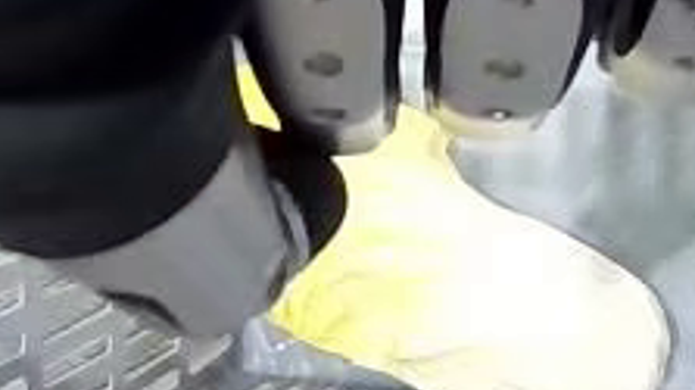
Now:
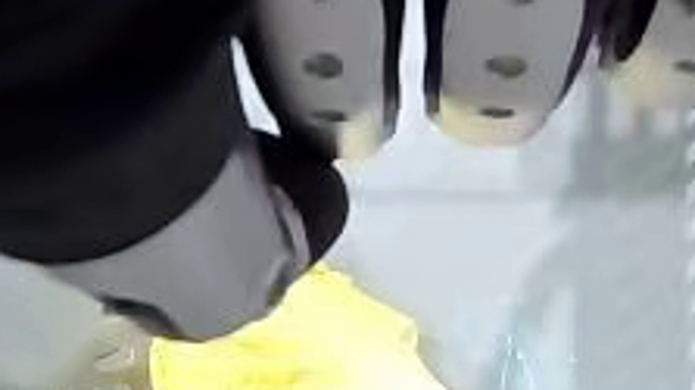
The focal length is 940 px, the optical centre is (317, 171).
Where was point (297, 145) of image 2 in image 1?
on the gripper
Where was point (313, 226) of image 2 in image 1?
on the gripper
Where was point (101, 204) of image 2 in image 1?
on the gripper
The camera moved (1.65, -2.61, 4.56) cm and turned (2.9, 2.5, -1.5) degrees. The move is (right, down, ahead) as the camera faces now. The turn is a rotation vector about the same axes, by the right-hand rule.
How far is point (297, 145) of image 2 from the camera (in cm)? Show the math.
Same point in image 1: it moves with the camera, so can't triangulate
Estimated depth: about 11.7 cm
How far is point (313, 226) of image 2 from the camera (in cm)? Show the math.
Same point in image 1: it moves with the camera, so can't triangulate
Estimated depth: about 12.3 cm
